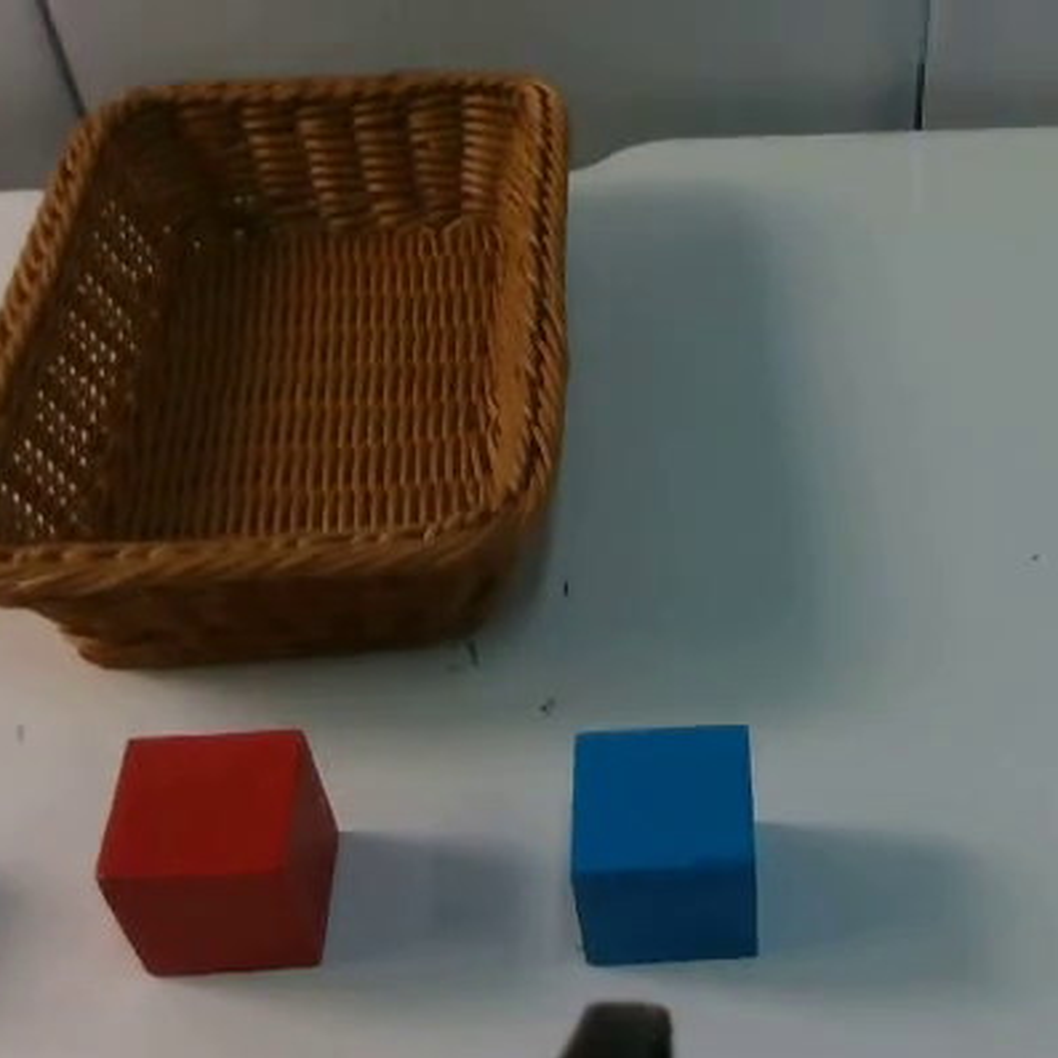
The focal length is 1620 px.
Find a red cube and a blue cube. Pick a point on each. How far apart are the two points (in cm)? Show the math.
Red cube: pixel (219, 854), depth ≈ 43.7 cm
Blue cube: pixel (662, 843), depth ≈ 43.6 cm
Gap in the image plane ≈ 11.8 cm
Depth gap = 43.7 − 43.6 = 0.1 cm
Distance = √(gap in the image plane² + depth gap²) = √(11.8² + 0.1²) = 11.8 cm
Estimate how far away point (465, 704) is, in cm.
53.6
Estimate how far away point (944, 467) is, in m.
0.607
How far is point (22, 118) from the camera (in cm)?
79.5
